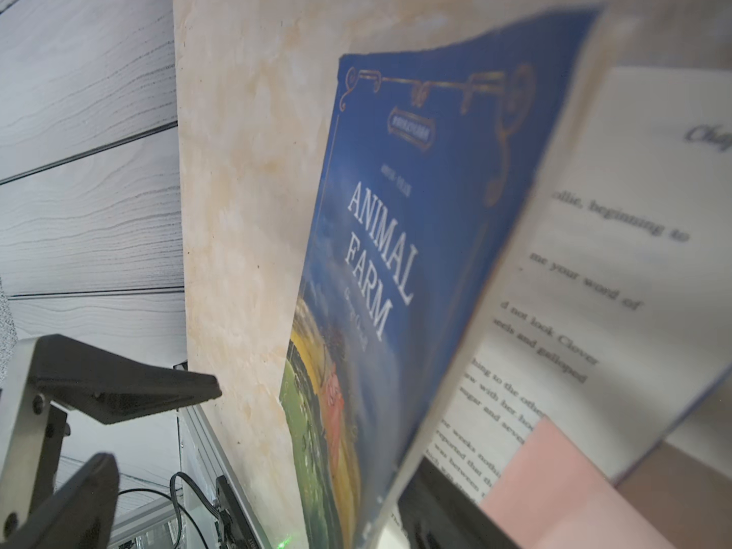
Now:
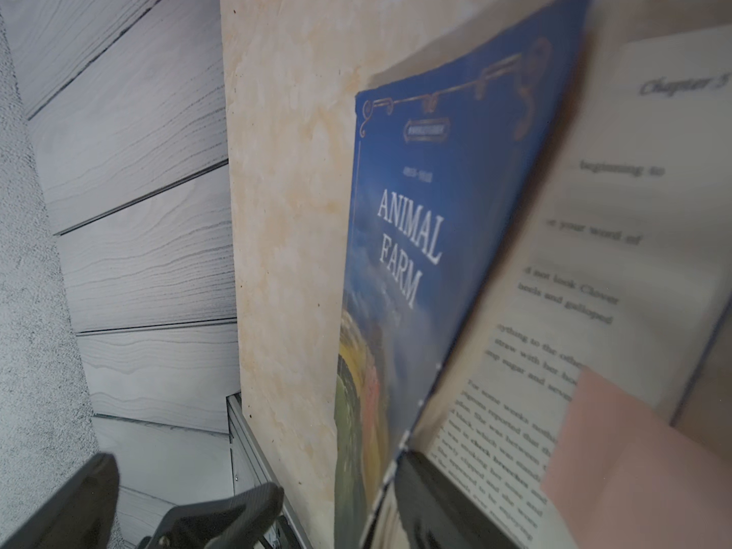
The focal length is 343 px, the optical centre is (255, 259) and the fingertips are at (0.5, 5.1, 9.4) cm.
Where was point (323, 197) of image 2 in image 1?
[264, 156]
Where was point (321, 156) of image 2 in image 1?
[263, 113]
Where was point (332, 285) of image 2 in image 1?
[272, 248]
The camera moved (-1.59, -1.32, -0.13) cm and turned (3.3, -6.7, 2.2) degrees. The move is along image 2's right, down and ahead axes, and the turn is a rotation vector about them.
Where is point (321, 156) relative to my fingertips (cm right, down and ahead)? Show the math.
Match in image 1: (263, 113)
Lens distortion: small
With the camera's turn undone = (263, 113) rotated by (-3.3, 6.7, -2.2) degrees = (298, 134)
Disparity in x = 298 − 321 = -23 px
Pixels from centre = 298 − 255 = 43 px
Depth = (focal length × move right − pixels from centre × move ahead) ÷ disparity = (343 × (-1.59) − 43 × (-0.13)) ÷ (-23) = (-545.37 − (-5.59)) ÷ (-23) = -539.78 ÷ (-23) = 23.5 cm
Right of the camera ≈ 4.5 cm
Down from the camera ≈ -6.6 cm
Offset = (right, down, depth) − fingertips = (4.5, -6.6, 23.5) − (0.5, 5.1, 9.4) = (4.0, -11.7, 14.1) cm
Between the fingers? no
